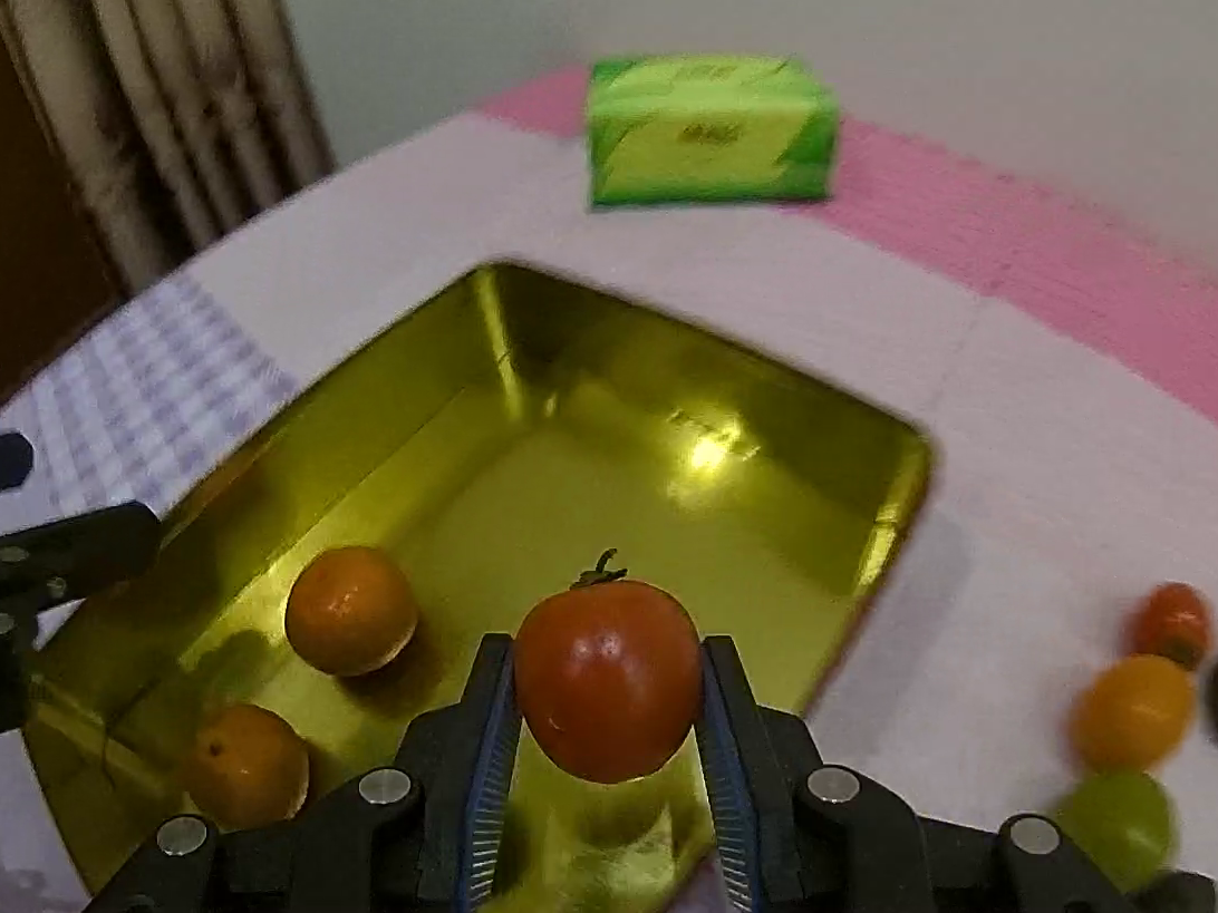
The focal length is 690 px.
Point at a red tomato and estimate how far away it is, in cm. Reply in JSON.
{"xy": [610, 681], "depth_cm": 9.8}
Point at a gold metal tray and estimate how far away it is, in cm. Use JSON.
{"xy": [889, 525], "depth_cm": 19.6}
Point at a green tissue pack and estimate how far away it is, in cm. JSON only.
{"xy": [711, 135], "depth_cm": 30.8}
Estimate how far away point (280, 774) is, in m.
0.154
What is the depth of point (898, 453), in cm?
18.1
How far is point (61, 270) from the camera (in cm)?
77.9
